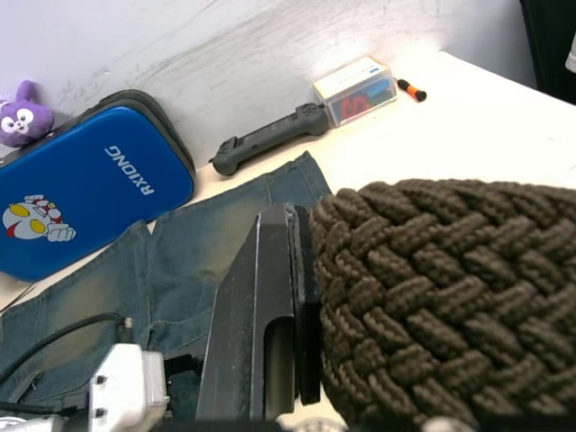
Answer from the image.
i need the depth for point (301, 186) -> Looks like 52.0 centimeters.
What's the z-distance of the woven strap located at (451, 288) from the camera? -> It's 5.9 centimeters away.
What distance separates point (454, 282) from the camera? -> 5.9 centimeters, roughly.
Estimate the camera's range to point (166, 180). -> 60.5 centimeters or so.
Find the distance between point (256, 296) and the camera. -> Depth: 6.3 centimeters.
